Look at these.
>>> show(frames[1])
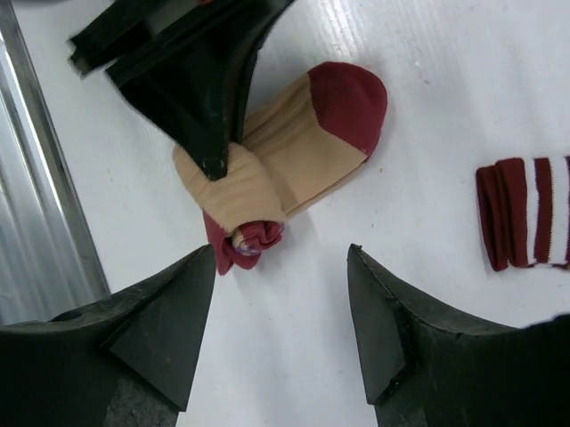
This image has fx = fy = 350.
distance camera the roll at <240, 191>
21.4 cm.
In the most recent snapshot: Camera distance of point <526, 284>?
24.1 cm.
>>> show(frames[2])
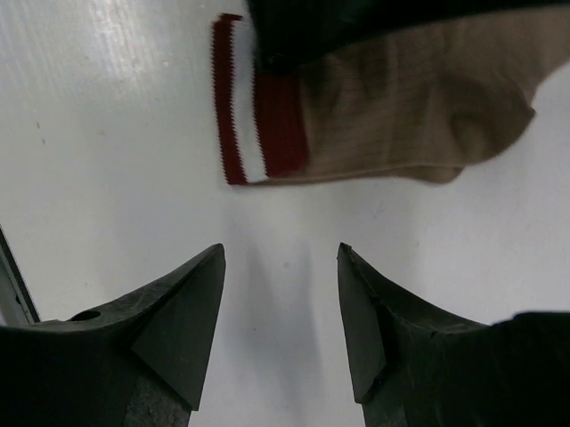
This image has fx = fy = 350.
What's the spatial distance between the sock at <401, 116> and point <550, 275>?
15.7 cm.
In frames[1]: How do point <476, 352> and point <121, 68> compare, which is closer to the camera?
Point <476, 352>.
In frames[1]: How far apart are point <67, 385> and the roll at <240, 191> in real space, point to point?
16.1 cm.
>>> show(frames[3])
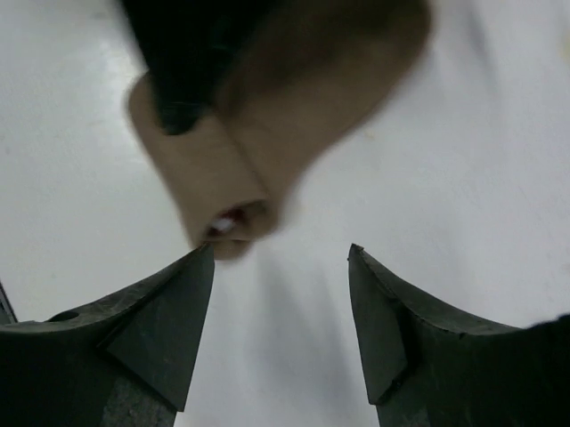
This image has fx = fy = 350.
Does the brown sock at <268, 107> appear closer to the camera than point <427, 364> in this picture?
No.
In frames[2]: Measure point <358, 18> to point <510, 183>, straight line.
15.2 cm.
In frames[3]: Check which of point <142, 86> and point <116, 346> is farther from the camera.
Point <142, 86>.
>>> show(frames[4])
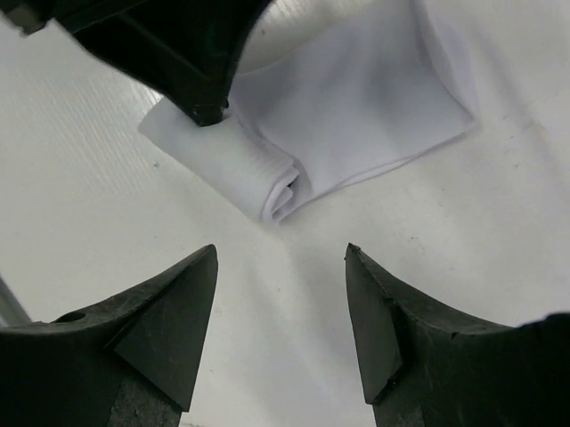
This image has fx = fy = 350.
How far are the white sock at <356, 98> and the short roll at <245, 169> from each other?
7.6 cm.
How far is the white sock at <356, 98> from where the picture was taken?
20.0 cm.
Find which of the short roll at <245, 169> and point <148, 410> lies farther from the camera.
The short roll at <245, 169>.
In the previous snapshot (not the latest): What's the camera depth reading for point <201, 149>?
18.3 cm.
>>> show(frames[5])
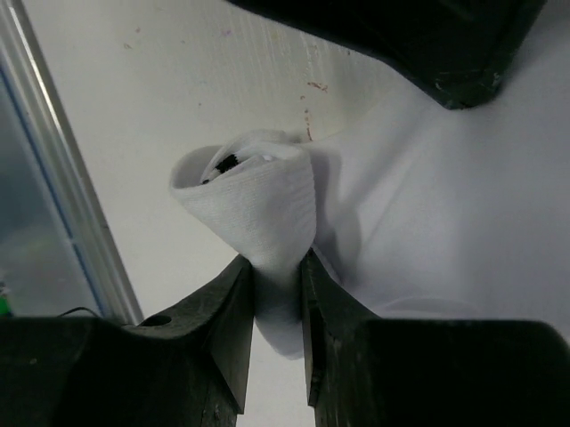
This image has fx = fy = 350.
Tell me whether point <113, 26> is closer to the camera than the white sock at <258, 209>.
No.
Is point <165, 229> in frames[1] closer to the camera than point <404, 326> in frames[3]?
No.
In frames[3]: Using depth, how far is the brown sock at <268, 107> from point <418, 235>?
12.0 cm.
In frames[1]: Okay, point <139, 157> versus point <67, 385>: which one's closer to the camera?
Point <67, 385>.
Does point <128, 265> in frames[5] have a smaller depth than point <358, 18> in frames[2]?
No.
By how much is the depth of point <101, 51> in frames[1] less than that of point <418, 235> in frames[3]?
6.1 cm.
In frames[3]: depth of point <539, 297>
22.6 cm.
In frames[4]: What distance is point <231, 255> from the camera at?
21.9 cm.
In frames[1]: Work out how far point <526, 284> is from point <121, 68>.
28.4 cm.
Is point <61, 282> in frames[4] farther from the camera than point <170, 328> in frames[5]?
Yes.
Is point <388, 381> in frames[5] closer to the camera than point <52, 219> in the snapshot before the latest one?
Yes.
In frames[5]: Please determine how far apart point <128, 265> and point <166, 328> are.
24.7 cm.
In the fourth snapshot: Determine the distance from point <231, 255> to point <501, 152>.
17.0 cm.
